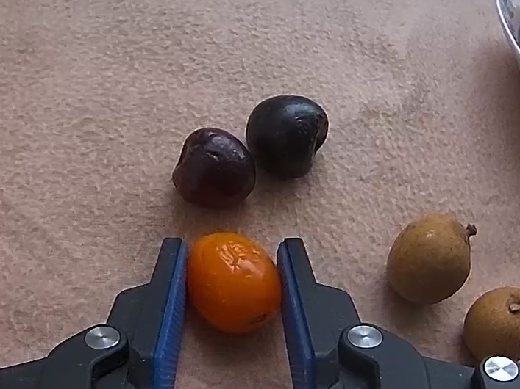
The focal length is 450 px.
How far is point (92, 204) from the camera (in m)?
0.129
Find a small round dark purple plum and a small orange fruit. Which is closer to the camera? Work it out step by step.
Small round dark purple plum: at (215, 166), depth: about 12.9 cm
Small orange fruit: at (235, 288), depth: about 10.7 cm
Comparison: 10.7 < 12.9
Closer: small orange fruit
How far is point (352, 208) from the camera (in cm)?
14.6
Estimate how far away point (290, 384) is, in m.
0.106
